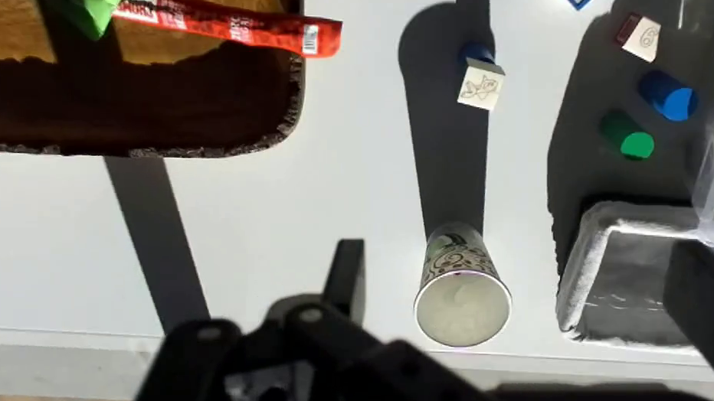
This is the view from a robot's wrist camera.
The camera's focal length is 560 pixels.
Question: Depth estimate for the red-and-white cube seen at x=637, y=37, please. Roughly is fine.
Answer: 457 millimeters.

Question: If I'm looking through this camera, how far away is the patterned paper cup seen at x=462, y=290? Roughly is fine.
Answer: 506 millimeters.

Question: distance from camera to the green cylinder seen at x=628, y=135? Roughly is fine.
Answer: 467 millimeters.

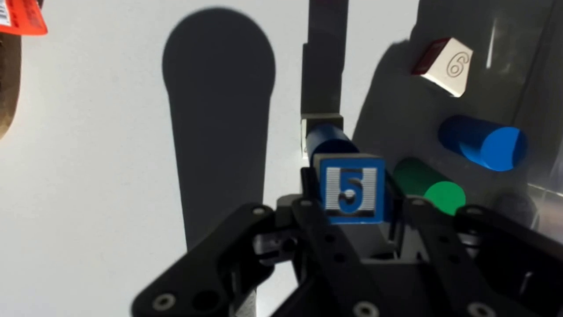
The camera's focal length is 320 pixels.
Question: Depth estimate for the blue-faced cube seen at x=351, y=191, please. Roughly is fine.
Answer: 146 millimeters.

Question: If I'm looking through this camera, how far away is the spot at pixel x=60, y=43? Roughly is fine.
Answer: 248 millimeters.

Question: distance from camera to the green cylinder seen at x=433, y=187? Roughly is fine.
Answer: 211 millimeters.

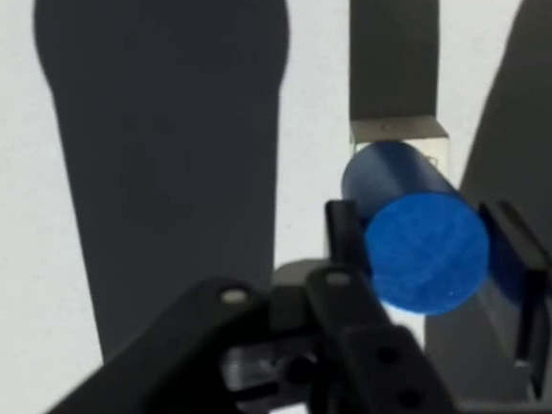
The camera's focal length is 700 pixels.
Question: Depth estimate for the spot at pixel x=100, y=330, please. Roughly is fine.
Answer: 284 millimeters.

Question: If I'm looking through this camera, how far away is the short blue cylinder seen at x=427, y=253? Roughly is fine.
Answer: 155 millimeters.

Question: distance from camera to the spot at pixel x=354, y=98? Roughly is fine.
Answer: 248 millimeters.

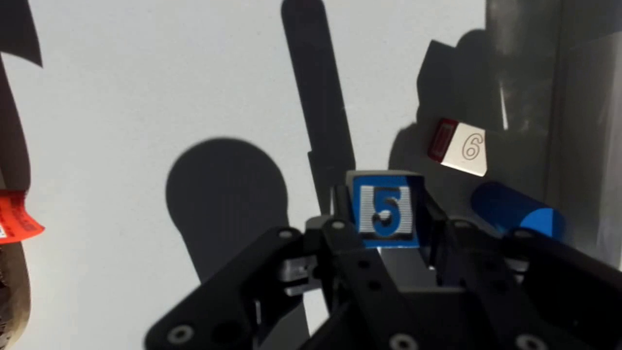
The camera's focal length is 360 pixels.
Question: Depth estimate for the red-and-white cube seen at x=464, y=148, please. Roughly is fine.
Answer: 228 millimeters.

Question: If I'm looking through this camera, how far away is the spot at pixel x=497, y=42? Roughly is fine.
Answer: 240 millimeters.

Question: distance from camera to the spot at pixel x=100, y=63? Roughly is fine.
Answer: 234 millimeters.

